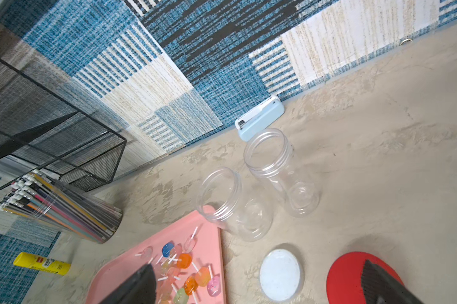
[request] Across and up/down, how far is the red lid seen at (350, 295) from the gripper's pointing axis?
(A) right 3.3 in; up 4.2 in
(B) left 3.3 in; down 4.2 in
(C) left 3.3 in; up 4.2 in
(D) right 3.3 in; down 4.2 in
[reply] (D)
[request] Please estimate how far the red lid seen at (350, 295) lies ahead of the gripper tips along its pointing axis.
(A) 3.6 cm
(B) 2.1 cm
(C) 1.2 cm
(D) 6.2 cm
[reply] (D)
